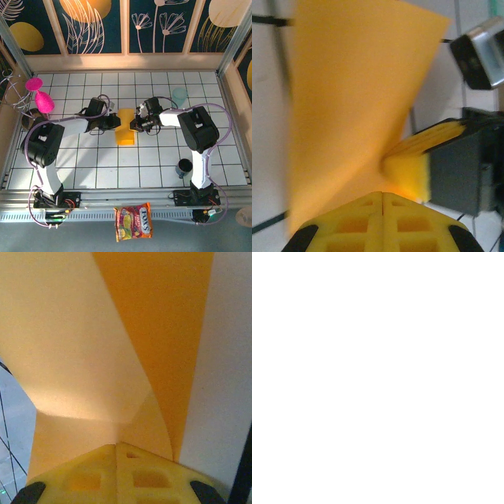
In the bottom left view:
Wrist-cam up/down from the tool axis toward the paper @ 99,338 - Up
the paper @ 99,338 lateral displacement relative to the gripper - 0.006 meters to the left
end effector approach distance the paper @ 99,338 - 0.007 meters
